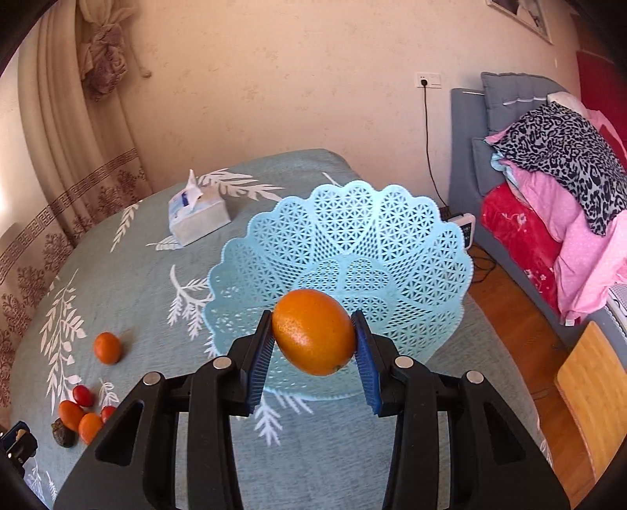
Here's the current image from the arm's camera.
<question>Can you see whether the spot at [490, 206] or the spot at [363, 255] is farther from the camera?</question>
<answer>the spot at [490, 206]</answer>
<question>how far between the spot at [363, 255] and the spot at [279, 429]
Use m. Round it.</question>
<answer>0.18 m</answer>
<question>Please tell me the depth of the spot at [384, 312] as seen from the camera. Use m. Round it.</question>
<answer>0.20 m</answer>
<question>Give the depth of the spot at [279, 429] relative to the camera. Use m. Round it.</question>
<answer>0.14 m</answer>
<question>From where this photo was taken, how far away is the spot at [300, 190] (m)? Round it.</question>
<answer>0.40 m</answer>
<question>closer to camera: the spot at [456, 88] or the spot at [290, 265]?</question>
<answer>the spot at [290, 265]</answer>
